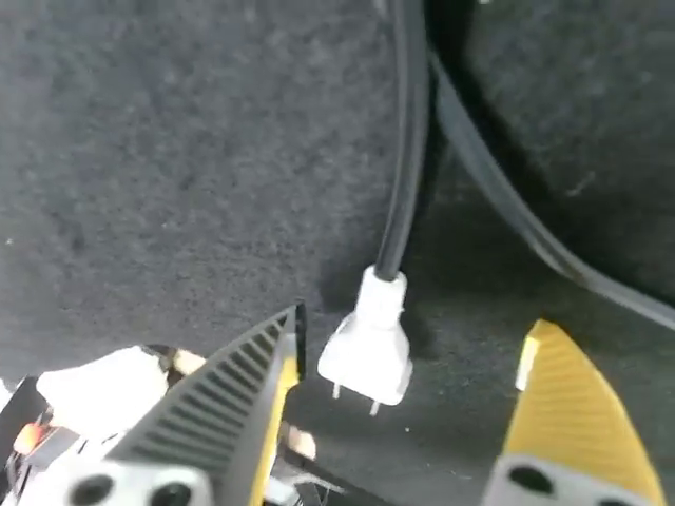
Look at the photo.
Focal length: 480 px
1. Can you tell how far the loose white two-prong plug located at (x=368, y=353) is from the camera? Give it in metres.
0.121 m.
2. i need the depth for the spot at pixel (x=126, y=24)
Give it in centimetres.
8.6 cm.
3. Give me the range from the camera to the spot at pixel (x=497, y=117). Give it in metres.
0.079 m.
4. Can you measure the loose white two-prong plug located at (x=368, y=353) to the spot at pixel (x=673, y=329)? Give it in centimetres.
6.6 cm.
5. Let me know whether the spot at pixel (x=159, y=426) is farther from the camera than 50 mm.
Yes.
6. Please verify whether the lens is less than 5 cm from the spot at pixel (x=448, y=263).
No.
